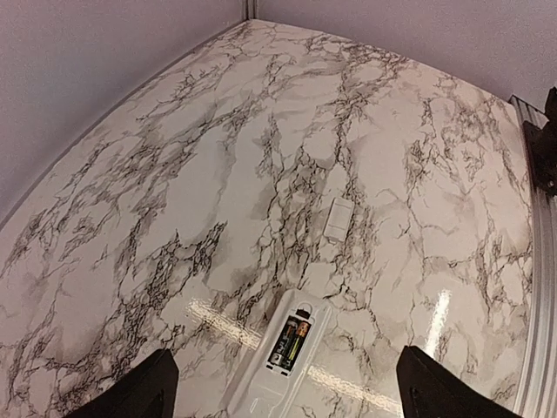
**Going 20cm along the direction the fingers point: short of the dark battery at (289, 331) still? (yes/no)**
No

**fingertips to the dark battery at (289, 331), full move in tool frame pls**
Right: 0.3cm / down: 10.3cm / forward: 11.6cm

